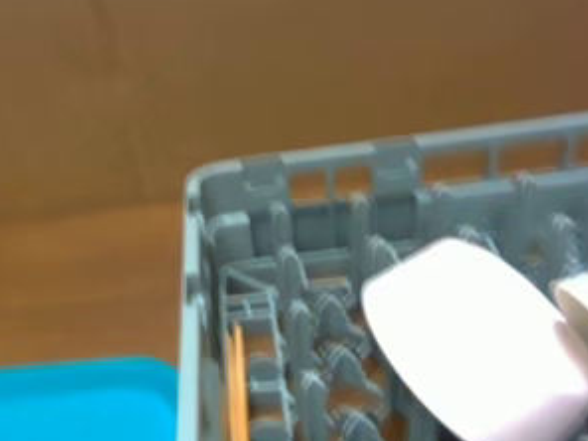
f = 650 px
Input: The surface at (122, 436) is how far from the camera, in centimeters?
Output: 38.4 centimeters.
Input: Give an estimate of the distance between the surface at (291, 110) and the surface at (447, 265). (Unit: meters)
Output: 0.317 meters.
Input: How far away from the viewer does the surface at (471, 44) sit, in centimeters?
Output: 59.6 centimeters.
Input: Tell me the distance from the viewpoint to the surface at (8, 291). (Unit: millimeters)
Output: 531 millimeters.
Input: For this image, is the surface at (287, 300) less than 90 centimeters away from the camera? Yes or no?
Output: Yes.
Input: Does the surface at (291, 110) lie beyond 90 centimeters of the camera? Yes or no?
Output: No.
